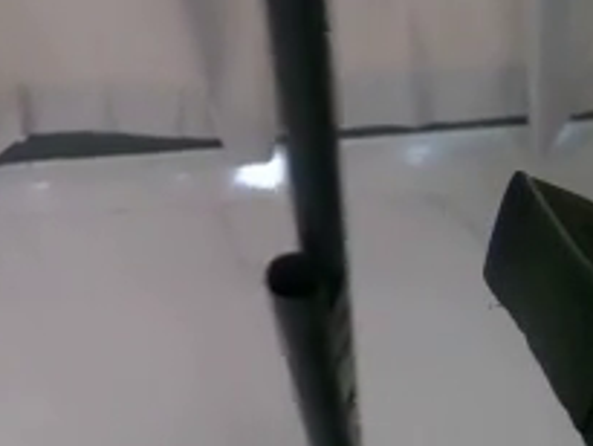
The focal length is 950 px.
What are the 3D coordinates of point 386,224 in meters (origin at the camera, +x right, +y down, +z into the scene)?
(0.118, 0.003, 1.395)

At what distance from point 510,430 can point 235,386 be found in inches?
13.03

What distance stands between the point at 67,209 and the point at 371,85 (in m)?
0.497

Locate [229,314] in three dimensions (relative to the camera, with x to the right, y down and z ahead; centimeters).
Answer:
(-9.5, 12.8, 132.4)

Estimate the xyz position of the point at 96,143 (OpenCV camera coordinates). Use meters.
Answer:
(-0.326, -0.130, 1.524)

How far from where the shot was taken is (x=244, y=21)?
1.309 m

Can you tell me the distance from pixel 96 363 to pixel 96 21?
0.493 m

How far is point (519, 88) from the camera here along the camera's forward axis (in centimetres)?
142.9

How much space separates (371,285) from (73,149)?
1.781 ft

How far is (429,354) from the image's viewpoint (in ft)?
4.135

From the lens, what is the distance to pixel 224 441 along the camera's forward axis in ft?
3.959

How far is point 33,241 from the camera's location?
1.437 m

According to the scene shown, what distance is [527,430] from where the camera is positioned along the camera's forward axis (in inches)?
46.74

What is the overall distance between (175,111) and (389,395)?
545mm

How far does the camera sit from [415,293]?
1.318m

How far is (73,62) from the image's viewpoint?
140.4 cm

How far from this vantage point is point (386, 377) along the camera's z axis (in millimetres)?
1245

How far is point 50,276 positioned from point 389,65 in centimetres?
58.3
